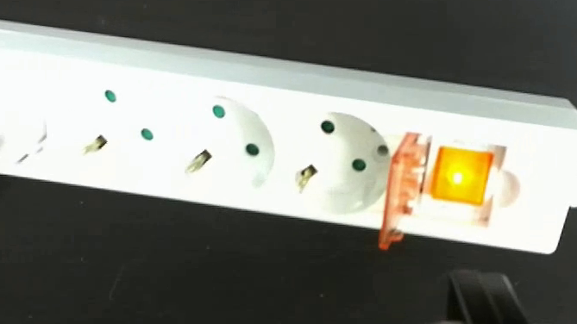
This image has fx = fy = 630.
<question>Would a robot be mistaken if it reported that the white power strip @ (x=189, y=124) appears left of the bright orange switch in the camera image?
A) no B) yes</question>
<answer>A)</answer>
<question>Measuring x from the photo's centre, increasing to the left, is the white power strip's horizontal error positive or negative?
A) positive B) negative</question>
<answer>A)</answer>
